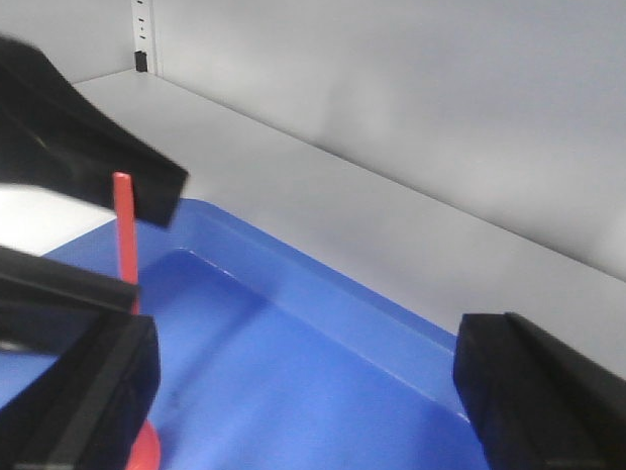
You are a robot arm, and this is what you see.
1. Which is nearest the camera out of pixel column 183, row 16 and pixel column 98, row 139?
Pixel column 98, row 139 is closest.
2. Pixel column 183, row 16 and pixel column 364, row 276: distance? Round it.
Straight line: 38 cm.
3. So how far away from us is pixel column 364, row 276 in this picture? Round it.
About 37 cm.
